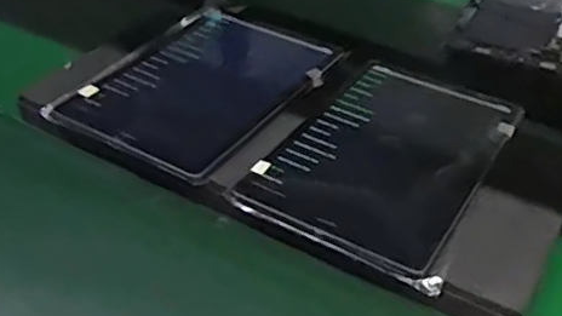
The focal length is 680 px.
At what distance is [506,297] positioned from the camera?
479mm

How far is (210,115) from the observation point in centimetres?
62.7

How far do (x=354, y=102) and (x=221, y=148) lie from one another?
142 millimetres

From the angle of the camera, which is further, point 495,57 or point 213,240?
point 495,57

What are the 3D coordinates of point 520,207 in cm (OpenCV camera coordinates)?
(19.5, 4.1, 54.7)

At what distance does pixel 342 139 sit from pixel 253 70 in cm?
12.7

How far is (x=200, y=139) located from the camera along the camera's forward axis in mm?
608

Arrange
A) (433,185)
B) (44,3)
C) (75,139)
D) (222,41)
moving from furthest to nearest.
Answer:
(44,3)
(222,41)
(75,139)
(433,185)

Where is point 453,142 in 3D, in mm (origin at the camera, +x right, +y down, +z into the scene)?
(154, -14, 602)

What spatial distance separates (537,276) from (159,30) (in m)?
0.454

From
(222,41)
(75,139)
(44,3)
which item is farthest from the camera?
(44,3)

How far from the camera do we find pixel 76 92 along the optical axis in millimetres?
642

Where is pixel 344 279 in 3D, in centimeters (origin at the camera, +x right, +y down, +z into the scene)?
(5.0, 9.5, 53.5)

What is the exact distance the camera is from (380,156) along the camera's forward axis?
590 millimetres

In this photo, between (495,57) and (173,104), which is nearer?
(173,104)

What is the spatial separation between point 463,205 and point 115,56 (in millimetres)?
378

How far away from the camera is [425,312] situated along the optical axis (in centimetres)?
52.6

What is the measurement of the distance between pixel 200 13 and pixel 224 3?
10.1 centimetres

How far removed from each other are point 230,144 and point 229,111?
44 mm

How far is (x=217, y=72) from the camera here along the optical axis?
673 mm

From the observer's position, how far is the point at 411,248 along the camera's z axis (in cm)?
50.4

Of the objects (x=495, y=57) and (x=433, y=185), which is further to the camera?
(x=495, y=57)

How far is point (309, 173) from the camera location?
1.862 feet
